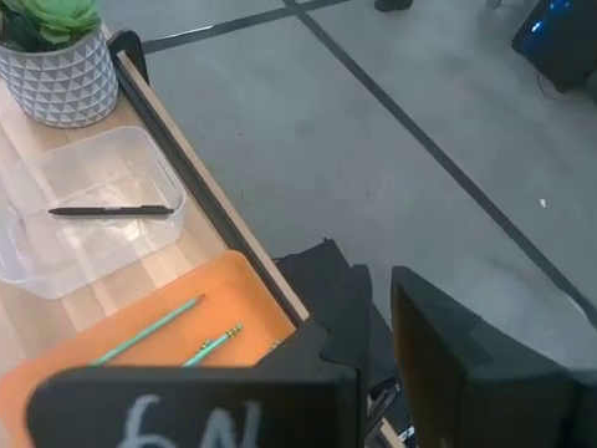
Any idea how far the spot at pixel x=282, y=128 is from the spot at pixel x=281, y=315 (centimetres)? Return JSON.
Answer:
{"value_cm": 140.4}
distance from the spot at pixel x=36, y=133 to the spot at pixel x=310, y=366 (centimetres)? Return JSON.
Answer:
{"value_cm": 64.8}
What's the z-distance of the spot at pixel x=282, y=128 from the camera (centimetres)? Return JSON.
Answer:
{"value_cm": 175.8}
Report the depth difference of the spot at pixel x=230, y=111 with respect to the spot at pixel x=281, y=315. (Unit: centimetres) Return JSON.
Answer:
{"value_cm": 131.1}
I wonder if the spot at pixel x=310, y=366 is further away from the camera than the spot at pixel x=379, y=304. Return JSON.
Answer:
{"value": false}
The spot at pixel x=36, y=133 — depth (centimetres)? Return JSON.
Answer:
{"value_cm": 57.7}
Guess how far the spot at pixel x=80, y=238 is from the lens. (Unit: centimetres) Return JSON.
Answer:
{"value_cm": 51.7}
